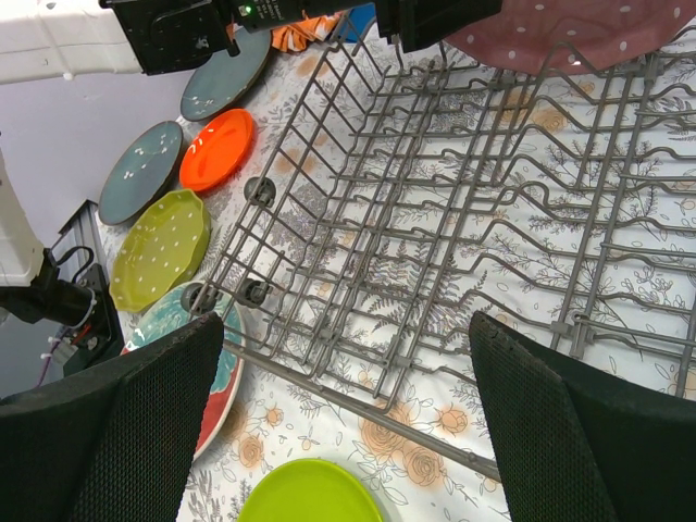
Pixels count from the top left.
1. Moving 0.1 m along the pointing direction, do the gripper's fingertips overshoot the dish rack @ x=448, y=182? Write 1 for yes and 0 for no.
0
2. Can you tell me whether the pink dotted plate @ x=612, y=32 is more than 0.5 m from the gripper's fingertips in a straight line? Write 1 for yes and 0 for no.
0
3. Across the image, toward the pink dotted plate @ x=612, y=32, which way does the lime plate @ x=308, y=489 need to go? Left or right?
Right
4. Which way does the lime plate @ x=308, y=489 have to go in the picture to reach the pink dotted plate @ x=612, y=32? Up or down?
Up
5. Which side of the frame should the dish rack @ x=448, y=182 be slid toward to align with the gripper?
Left
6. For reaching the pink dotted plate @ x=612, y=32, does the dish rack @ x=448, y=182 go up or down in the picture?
Up
